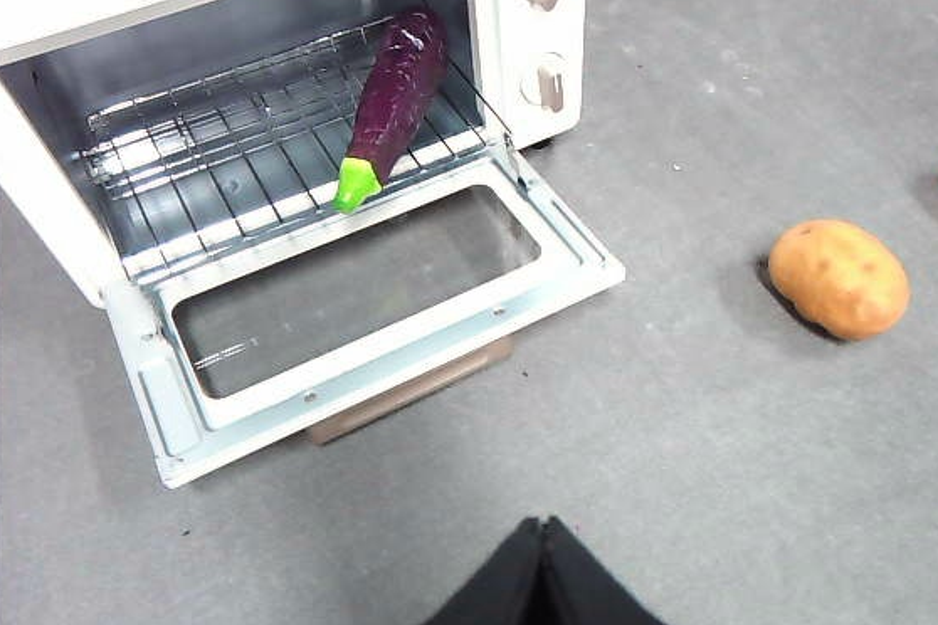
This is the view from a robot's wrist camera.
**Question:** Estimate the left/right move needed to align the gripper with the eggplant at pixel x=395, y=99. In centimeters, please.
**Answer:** 9.0 cm to the left

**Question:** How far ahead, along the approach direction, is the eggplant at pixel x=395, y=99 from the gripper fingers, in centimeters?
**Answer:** 39.8 cm

